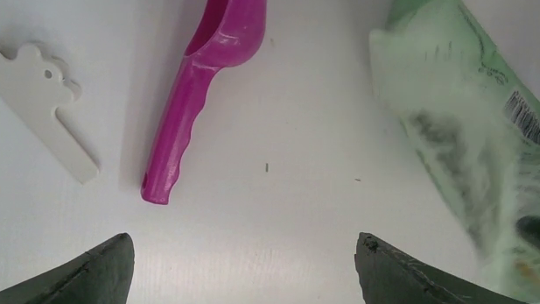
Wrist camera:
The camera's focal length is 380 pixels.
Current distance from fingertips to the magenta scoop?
~6.4 inches
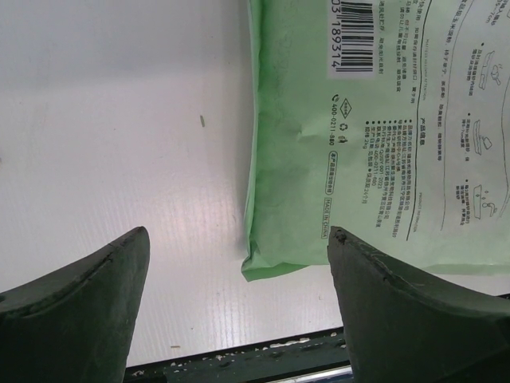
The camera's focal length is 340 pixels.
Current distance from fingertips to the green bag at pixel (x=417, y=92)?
~6.2 inches
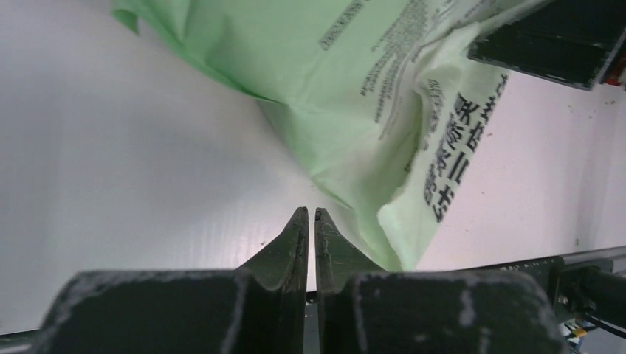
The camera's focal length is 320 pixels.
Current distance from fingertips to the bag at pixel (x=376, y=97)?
~2.7 inches
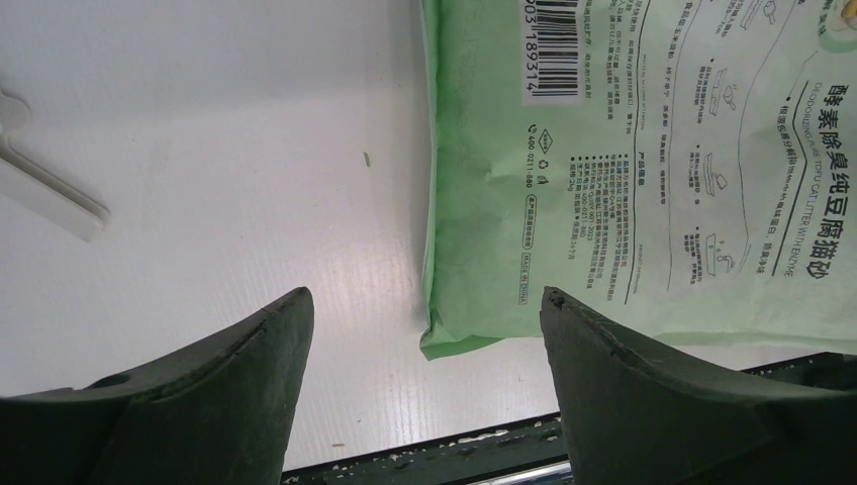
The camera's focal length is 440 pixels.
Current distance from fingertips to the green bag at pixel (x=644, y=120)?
~6.3 inches
